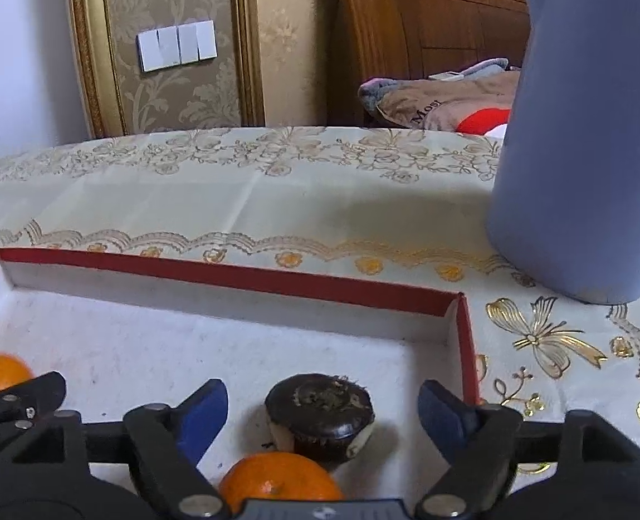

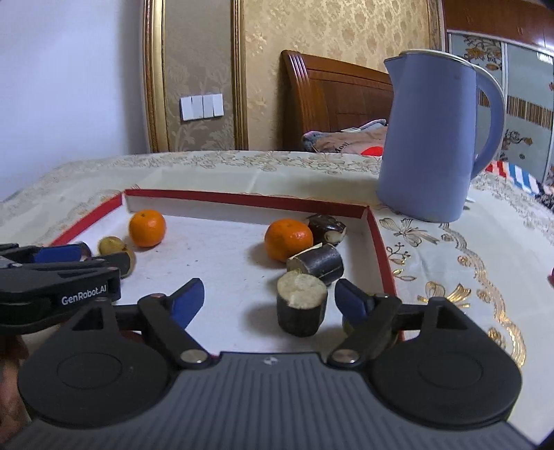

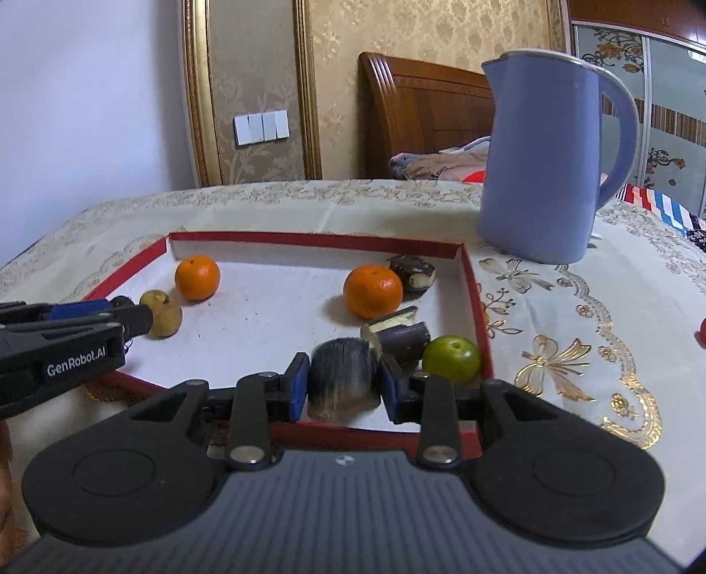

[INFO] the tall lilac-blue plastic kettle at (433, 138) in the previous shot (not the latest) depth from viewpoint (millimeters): 270
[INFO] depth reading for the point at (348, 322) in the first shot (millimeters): 209
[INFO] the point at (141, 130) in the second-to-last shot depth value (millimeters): 873
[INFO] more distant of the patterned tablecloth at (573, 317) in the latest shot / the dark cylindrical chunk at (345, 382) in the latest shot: patterned tablecloth
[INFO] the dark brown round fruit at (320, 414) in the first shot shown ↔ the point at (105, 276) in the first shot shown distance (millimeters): 169
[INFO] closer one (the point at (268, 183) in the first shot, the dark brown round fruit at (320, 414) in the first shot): dark brown round fruit at (320, 414) in the first shot
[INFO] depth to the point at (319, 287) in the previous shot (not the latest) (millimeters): 165
